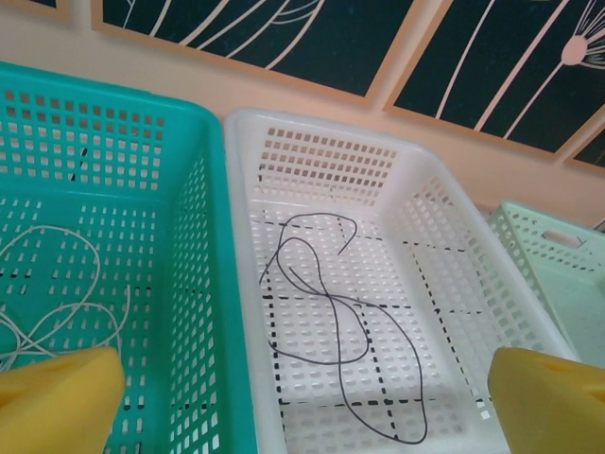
- Tell the distance of the fingers tips to the white basket at (423, 257).
- approximately 0.371 meters
- How far ahead of the fingertips, along the approach axis, is the teal basket at (118, 165)?
- approximately 0.280 meters
- left or right of the gripper, the teal basket at (118, 165)?
- left
